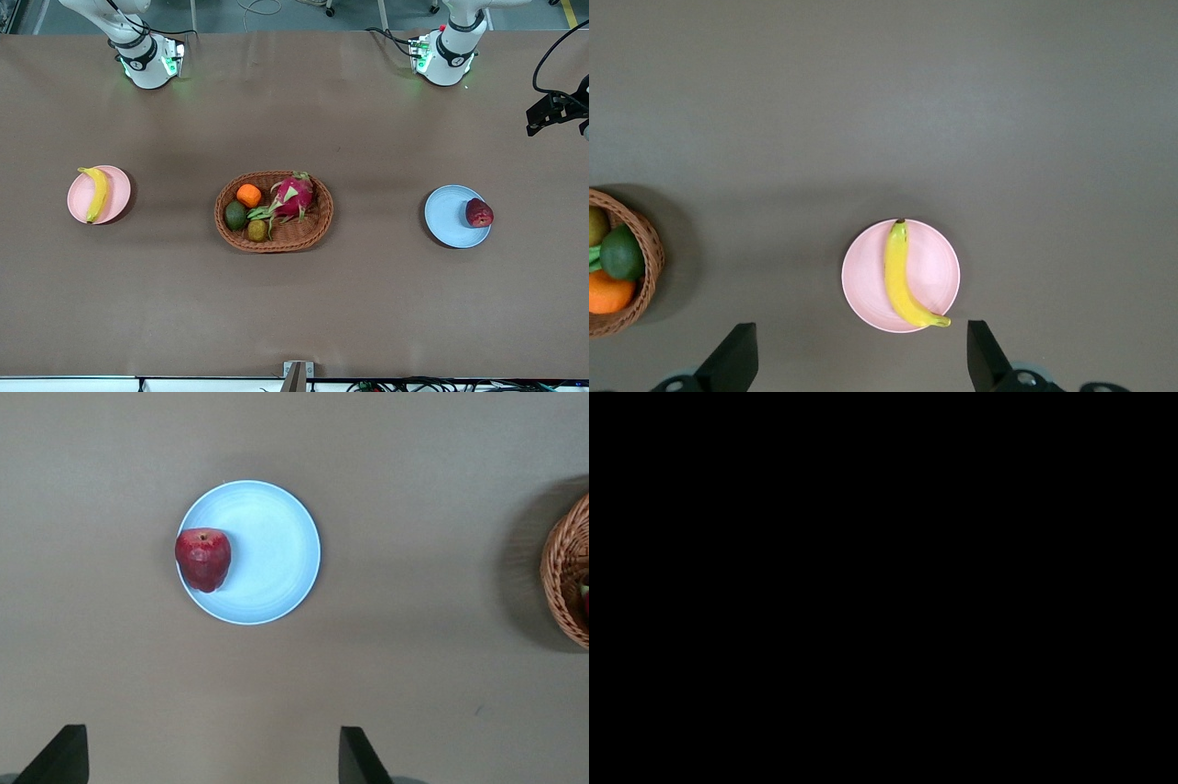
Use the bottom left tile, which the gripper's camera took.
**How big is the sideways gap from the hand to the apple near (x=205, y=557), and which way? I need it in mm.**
left: 35 millimetres

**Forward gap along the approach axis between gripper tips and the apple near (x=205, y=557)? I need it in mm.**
about 391 millimetres

